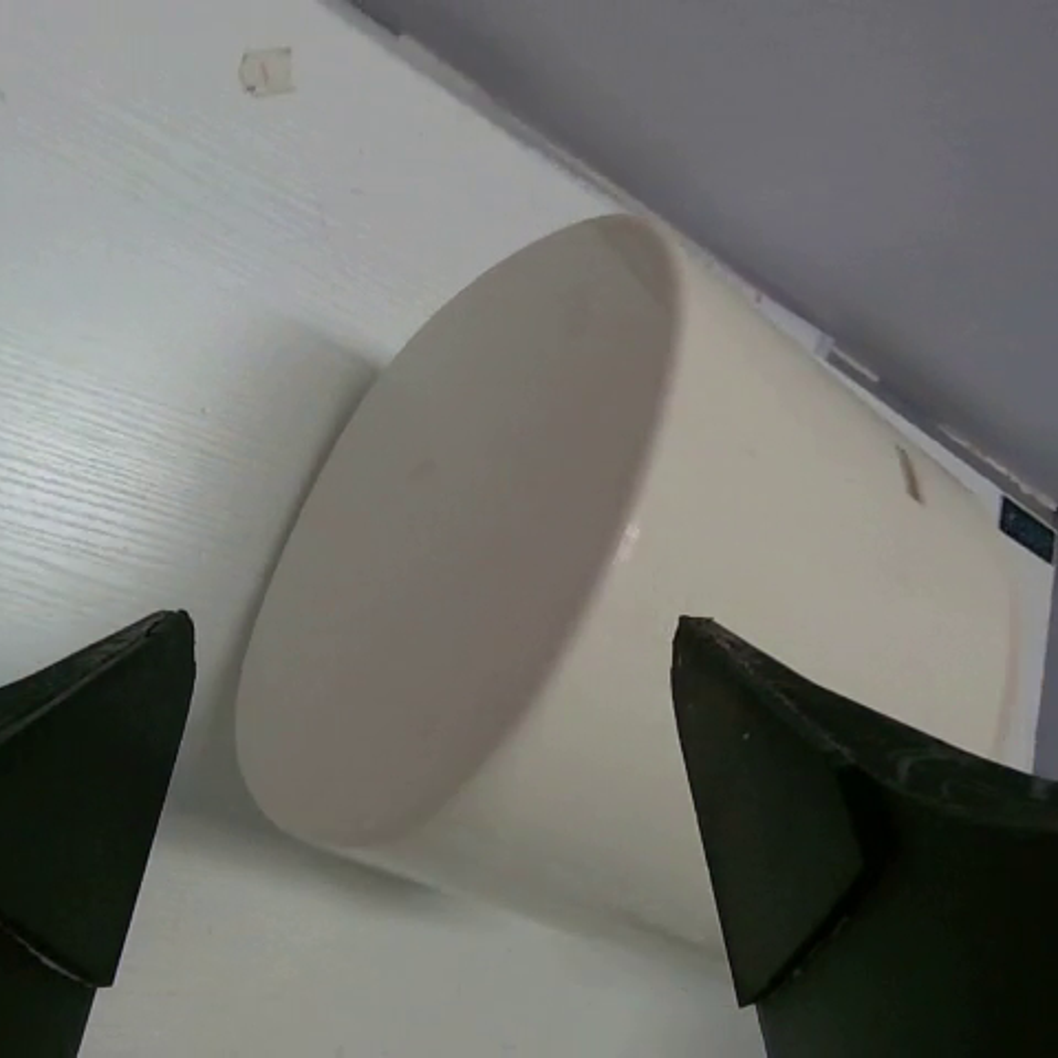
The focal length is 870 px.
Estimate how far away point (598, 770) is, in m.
0.207
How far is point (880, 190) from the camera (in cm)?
49.7
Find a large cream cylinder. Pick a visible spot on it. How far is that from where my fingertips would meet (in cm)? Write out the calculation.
Where the fingertips would meet: at (428, 635), depth ≈ 14.9 cm
Large cream cylinder: at (596, 457), depth ≈ 22.2 cm
Forward = object depth − fingertip depth = 22.2 − 14.9 = 7.3 cm
Right of the fingertips ≈ 4.0 cm
Down from the fingertips ≈ -3.7 cm
Straight-line distance = √(forward² + right² + down²) = √(7.3² + 4.0² + (-3.7)²) = 9.1 cm
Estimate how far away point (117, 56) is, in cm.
38.4
